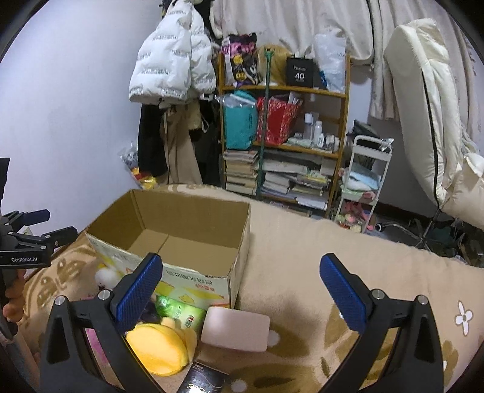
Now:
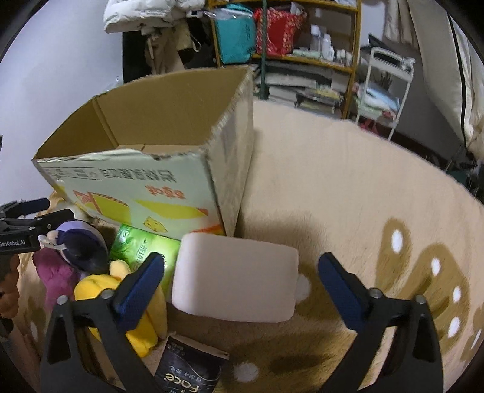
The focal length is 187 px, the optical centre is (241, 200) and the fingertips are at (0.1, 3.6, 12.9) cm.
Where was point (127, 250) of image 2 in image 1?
[167, 311]
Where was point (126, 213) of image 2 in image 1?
[167, 290]
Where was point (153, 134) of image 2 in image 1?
[175, 229]
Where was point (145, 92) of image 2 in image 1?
[175, 202]
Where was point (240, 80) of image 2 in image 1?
[245, 215]
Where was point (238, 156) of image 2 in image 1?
[239, 261]
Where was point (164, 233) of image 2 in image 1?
[191, 304]
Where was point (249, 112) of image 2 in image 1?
[248, 227]
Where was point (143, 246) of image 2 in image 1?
[179, 310]
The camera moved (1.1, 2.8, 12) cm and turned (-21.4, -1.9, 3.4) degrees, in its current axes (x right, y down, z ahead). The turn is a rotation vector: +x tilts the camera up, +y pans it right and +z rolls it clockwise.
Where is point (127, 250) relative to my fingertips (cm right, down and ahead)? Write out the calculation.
Match in image 1: (167, 311)
Lens distortion: significant, but it mostly cancels in the depth
Without the rotation = (167, 311) rotated by (21.4, 1.9, -3.4) degrees = (187, 233)
Disparity in x = 187 − 127 = 60 px
Pixels from centre = 187 − 241 = -54 px
Depth = (focal length × move right − pixels from centre × move ahead) ÷ disparity = (187 × 1.1 − (-54) × 12) ÷ 60 = (205.7 − (-648)) ÷ 60 = 853.7 ÷ 60 = 14.2 cm
Right of the camera ≈ -10.3 cm
Down from the camera ≈ 4.5 cm
Offset = (right, down, depth) − fingertips = (-10.3, 4.5, 14.2) − (0.1, 3.6, 12.9) = (-10.4, 0.9, 1.3) cm
Between the fingers? no
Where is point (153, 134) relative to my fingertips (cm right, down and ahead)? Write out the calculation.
Match in image 1: (175, 229)
Lens distortion: too large to triangulate
Estimated depth ≈ 24.2 cm
Right of the camera ≈ -13.0 cm
Down from the camera ≈ -9.8 cm
Offset = (right, down, depth) − fingertips = (-13.0, -9.8, 24.2) − (0.1, 3.6, 12.9) = (-13.1, -13.4, 11.3) cm
Between the fingers? no
